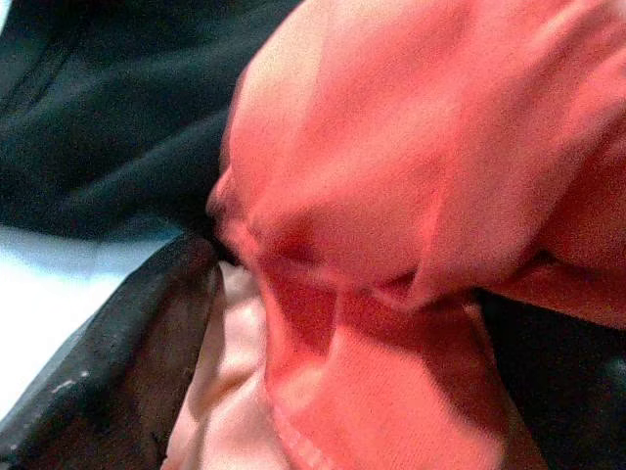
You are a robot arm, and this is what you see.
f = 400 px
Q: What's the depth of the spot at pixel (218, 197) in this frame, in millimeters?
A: Roughly 79 millimeters.
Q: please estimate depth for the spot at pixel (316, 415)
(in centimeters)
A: 7.2 centimeters, roughly.
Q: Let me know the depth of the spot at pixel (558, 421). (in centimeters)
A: Depth: 6.5 centimeters.
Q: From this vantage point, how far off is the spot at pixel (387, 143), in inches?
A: About 2.2 inches from the camera.
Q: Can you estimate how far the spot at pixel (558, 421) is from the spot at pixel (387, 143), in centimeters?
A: Somewhere around 5.4 centimeters.
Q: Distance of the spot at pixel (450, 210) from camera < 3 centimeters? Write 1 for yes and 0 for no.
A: 0
